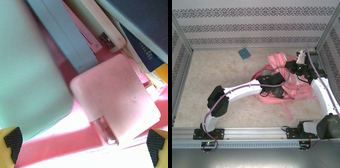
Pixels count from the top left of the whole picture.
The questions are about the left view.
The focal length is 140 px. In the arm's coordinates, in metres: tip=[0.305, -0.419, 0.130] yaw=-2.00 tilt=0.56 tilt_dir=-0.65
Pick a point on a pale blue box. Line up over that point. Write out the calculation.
Pale blue box: at (64, 38)
Going straight down, the gripper lands at: (74, 116)
Error right in the picture ≈ -0.015 m
Error up in the picture ≈ 0.089 m
Picture right, in the arm's axes = (cos(yaw), sin(yaw)) = (cos(-2.00), sin(-2.00)) = (-0.416, -0.909)
Picture up, in the arm's axes = (-sin(yaw), cos(yaw)) = (0.909, -0.416)
Move = error right · picture right + error up · picture up = -0.015 · (-0.416, -0.909) + 0.089 · (0.909, -0.416) = (0.087, -0.023) m
Goal = tip + move = (0.305, -0.419) + (0.087, -0.023) = (0.392, -0.442) m
Length of the move = √(0.087² + (-0.023)²) = 0.090 m
Lined up before moving (within 0.02 m)? 0.090 ≥ 0.02, so no
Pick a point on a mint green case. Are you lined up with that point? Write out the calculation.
Mint green case: at (15, 69)
Going straight down, the gripper lands at: (74, 116)
Error right in the picture ≈ -0.058 m
Error up in the picture ≈ 0.050 m
Picture right, in the arm's axes = (cos(yaw), sin(yaw)) = (cos(-2.00), sin(-2.00)) = (-0.416, -0.909)
Picture up, in the arm's axes = (-sin(yaw), cos(yaw)) = (0.909, -0.416)
Move = error right · picture right + error up · picture up = -0.058 · (-0.416, -0.909) + 0.050 · (0.909, -0.416) = (0.070, 0.032) m
Goal = tip + move = (0.305, -0.419) + (0.070, 0.032) = (0.375, -0.387) m
Length of the move = √(0.070² + 0.032²) = 0.077 m
Lined up (within 0.02 m)? 0.077 ≥ 0.02, so no
